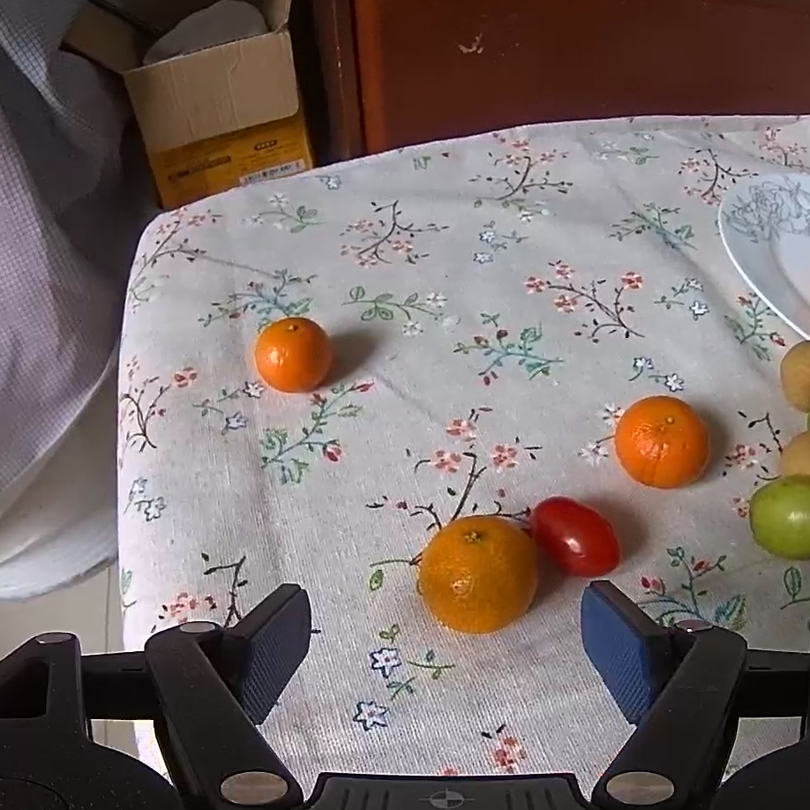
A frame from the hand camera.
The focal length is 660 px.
> width of the tomato located at (576, 533)?
about 0.8 in
> How long is the tomato located at (576, 533) from one end to the other?
about 1.2 in
> Which one's further back, the lone mandarin located at (294, 355) or the open cardboard box located at (217, 93)?
the open cardboard box
> how far between the open cardboard box located at (217, 93) and the white plate located at (782, 234)
about 15.4 in
> Tell me if the lone mandarin located at (294, 355) would slide into a 0.5 in opening without touching the sides.
no
> Distance of the brown wooden cabinet located at (606, 32) relative to the lone mandarin located at (294, 355)?
about 11.1 in
